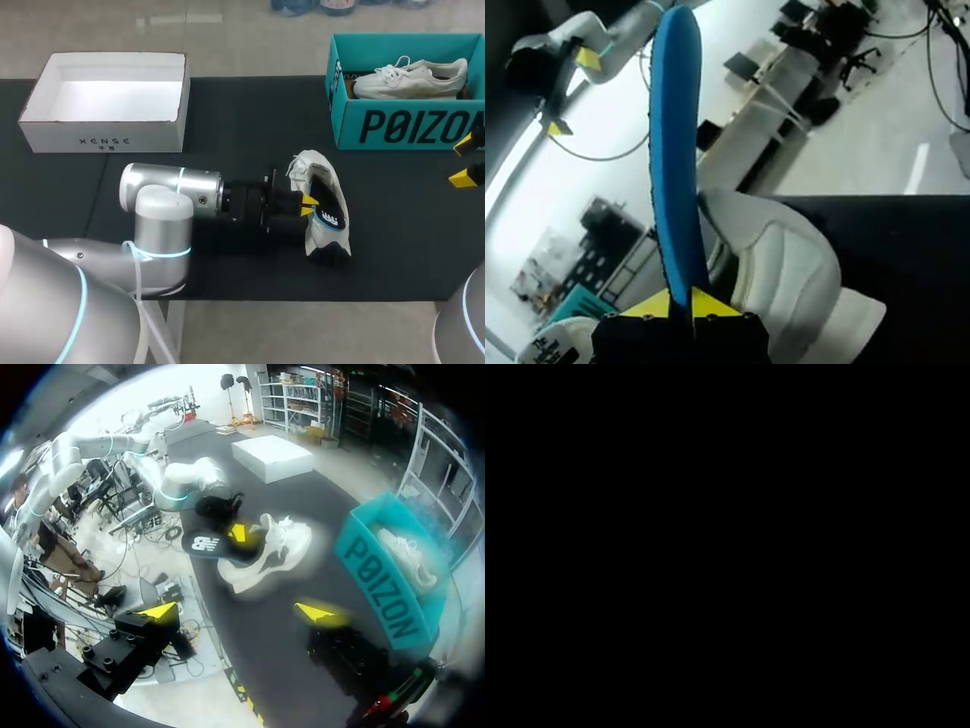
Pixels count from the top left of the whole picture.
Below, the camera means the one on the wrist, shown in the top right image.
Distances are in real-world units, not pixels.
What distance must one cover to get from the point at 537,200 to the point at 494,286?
5.055ft

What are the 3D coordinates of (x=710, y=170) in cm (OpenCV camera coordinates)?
(-20.6, -13.3, 313.8)

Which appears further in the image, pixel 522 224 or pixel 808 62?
pixel 808 62

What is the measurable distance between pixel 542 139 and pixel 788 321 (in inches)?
136.33

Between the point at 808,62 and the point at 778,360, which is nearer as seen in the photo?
the point at 778,360

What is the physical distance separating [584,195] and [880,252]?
3.102 meters

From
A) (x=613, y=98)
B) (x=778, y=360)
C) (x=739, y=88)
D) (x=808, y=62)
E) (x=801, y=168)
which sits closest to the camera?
(x=778, y=360)

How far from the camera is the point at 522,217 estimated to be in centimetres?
249.5

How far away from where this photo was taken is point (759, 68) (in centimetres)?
316.8

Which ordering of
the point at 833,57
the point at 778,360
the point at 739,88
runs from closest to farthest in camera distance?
the point at 778,360, the point at 833,57, the point at 739,88

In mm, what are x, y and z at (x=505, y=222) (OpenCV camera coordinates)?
(-2827, 514, 2427)

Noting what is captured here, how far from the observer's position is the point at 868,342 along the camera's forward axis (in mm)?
112

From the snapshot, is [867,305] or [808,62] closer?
[867,305]

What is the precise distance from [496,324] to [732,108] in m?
4.277

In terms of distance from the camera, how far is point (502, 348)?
175.5cm

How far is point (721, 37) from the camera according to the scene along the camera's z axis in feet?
10.752

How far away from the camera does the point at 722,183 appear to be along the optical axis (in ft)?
10.453

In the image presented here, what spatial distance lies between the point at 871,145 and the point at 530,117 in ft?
10.578

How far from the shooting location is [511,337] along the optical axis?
2.050 metres

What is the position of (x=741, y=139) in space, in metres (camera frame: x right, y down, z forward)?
(0.179, -0.543, 3.269)

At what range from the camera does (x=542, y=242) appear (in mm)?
2488

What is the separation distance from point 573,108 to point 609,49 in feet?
9.397

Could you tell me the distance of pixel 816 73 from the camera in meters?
3.663
